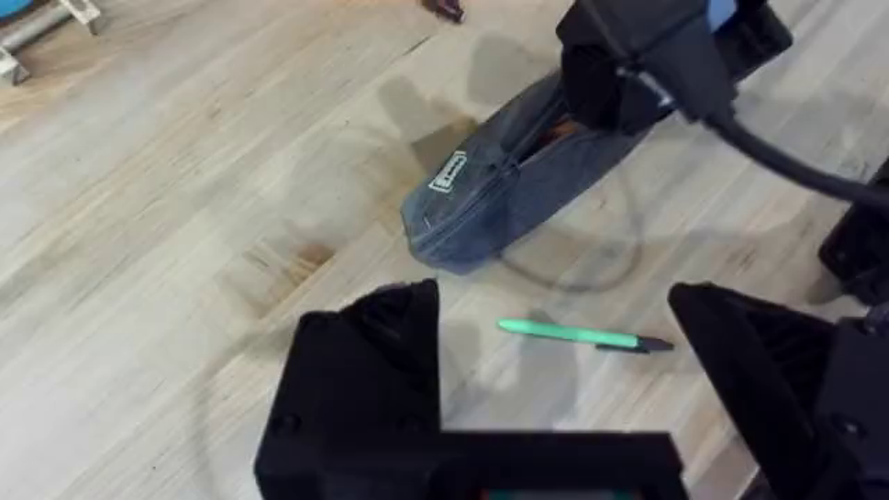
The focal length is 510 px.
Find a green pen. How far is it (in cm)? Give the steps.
Location: (613, 340)
Opposite edges: (498, 325), (672, 349)
Span in the image = sqrt((672 - 498)^2 + (349 - 325)^2) = 176 px
Actual span: about 14.5 cm
Depth = focal length * actual span / span in the image = 510 * 14.5 / 176 = 42.0 cm
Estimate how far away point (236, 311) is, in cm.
36.8
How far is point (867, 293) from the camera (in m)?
0.450
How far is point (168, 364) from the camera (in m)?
0.354
